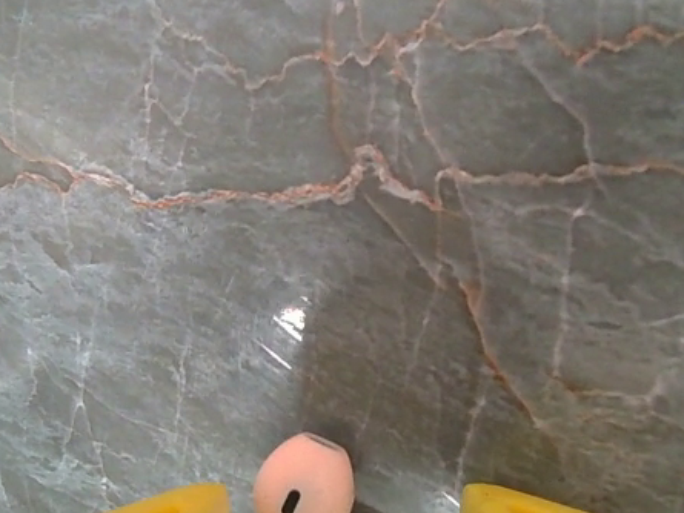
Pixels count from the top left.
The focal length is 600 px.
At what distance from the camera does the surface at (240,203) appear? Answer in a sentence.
The surface at (240,203) sits 95 mm from the camera.

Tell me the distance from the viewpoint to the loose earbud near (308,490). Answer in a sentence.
The range from the camera to the loose earbud near (308,490) is 90 mm.

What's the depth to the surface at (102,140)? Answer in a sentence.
From the viewpoint of this photo, the surface at (102,140) is 102 mm away.

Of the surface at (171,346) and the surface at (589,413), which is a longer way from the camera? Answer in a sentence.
From the camera's viewpoint, the farther of the surface at (171,346) and the surface at (589,413) is the surface at (171,346).

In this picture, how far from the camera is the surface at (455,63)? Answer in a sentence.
Looking through the camera, the surface at (455,63) is about 79 mm away.

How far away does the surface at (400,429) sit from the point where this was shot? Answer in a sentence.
Looking through the camera, the surface at (400,429) is about 93 mm away.

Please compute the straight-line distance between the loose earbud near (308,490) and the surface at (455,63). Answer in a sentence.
The distance separating the loose earbud near (308,490) and the surface at (455,63) is roughly 65 mm.

